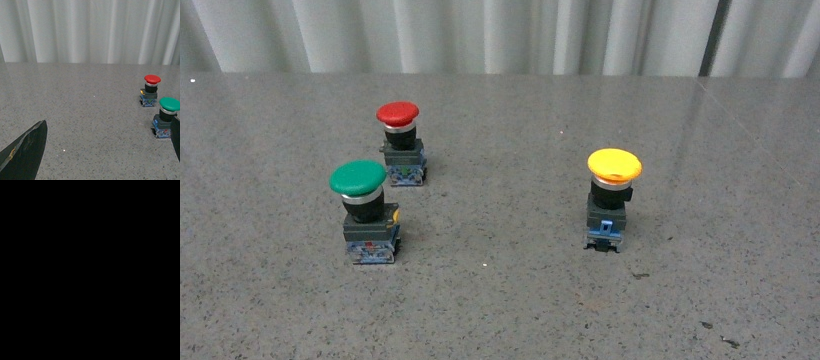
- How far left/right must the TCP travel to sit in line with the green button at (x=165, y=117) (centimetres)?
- right by 12.8 centimetres
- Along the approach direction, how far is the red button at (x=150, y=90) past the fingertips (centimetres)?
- 24.5 centimetres
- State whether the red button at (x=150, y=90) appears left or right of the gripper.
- right
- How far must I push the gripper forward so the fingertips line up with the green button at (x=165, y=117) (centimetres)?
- 13.9 centimetres
